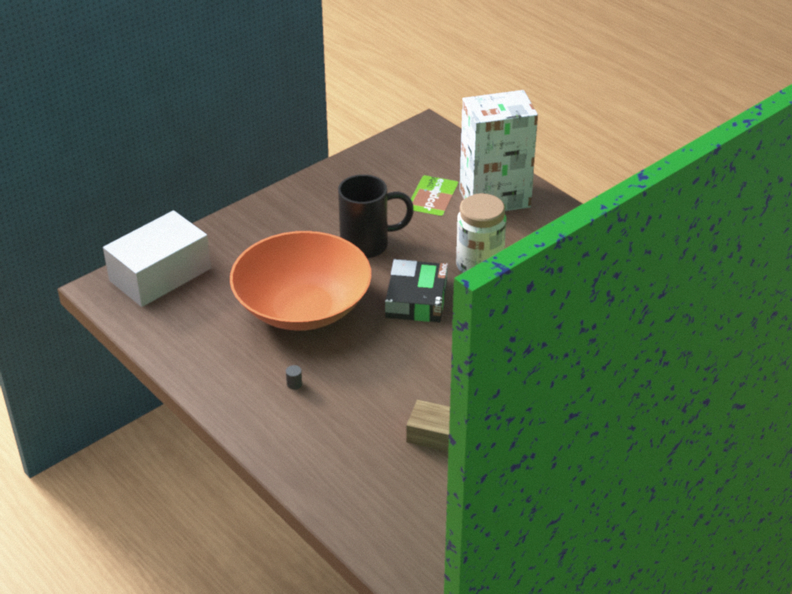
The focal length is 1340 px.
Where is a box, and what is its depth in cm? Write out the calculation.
Pixel: (416, 290)
Edges: (388, 288), (445, 293)
Size in the image = sqrt((445 - 388)^2 + (293 - 288)^2) = 57 px
True size: about 7.4 cm
Depth = focal length * true size / size in the image = 1340 * 7.4 / 57 = 174.0 cm
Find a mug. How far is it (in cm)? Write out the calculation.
Pixel: (368, 213)
Edges: (338, 187), (392, 231)
Size in the image = sqrt((392 - 338)^2 + (231 - 187)^2) = 70 px
True size: about 9.7 cm
Depth = focal length * true size / size in the image = 1340 * 9.7 / 70 = 185.7 cm
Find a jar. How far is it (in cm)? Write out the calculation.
Pixel: (479, 230)
Edges: (457, 232), (505, 234)
Size in the image = sqrt((505 - 457)^2 + (234 - 232)^2) = 48 px
True size: about 6.2 cm
Depth = focal length * true size / size in the image = 1340 * 6.2 / 48 = 173.1 cm
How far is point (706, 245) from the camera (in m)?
1.21
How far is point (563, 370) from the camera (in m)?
1.15
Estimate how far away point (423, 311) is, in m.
1.72
